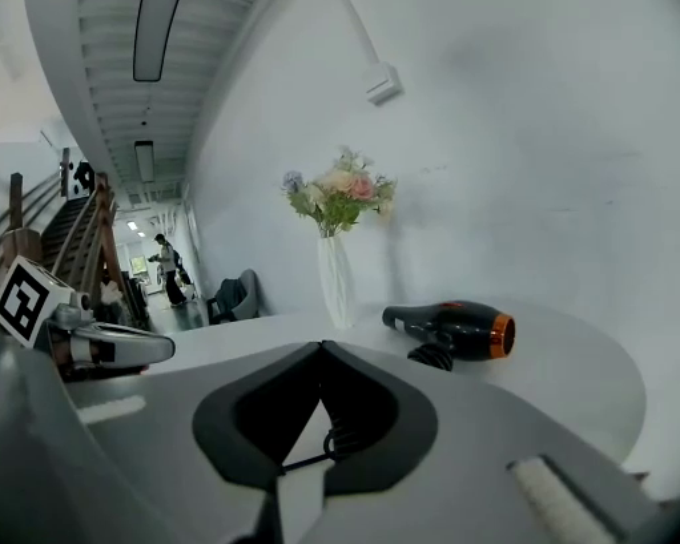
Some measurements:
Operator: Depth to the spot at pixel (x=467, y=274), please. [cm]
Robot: Maybe 44.5 cm.
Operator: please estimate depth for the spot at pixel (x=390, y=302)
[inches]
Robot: Maybe 24.5 in.
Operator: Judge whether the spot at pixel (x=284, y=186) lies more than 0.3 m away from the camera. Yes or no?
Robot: Yes.
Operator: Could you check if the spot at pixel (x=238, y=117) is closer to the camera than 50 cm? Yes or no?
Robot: No.
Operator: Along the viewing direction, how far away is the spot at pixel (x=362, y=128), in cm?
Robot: Around 49.3 cm.
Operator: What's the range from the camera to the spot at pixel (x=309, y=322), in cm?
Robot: Maybe 51.7 cm.
